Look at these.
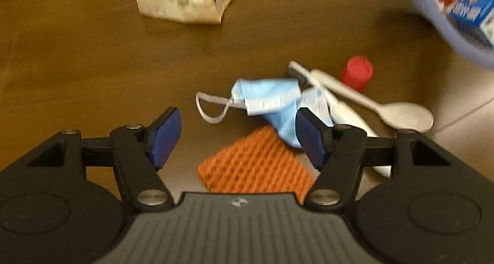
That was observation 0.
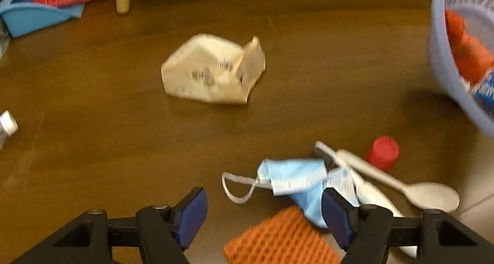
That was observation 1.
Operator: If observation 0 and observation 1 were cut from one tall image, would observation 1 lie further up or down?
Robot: up
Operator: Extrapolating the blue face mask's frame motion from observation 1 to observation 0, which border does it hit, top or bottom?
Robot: top
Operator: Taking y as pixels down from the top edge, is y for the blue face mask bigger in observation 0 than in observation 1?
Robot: no
